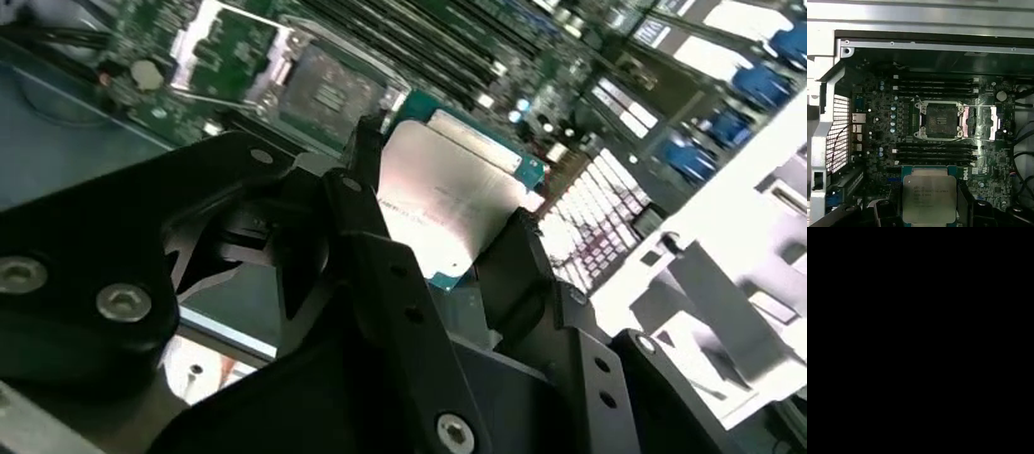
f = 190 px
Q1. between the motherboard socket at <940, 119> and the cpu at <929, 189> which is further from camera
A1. motherboard socket

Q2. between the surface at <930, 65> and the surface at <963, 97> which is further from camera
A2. surface at <963, 97>

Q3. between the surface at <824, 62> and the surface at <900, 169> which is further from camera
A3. surface at <900, 169>

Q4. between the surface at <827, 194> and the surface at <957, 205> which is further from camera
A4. surface at <827, 194>

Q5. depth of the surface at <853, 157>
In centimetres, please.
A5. 32.7

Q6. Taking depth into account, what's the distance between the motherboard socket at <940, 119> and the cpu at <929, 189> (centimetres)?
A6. 21.7

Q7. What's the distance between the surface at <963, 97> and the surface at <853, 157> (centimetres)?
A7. 22.9

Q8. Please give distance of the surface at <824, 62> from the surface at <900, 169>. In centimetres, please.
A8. 22.6

